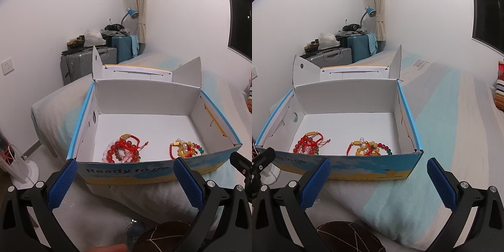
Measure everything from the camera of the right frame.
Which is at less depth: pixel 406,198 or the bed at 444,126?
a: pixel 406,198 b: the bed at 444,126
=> a
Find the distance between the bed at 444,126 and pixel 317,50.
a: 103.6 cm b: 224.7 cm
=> a
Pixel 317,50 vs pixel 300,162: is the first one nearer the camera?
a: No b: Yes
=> a
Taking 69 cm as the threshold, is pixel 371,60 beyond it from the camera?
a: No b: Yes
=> b
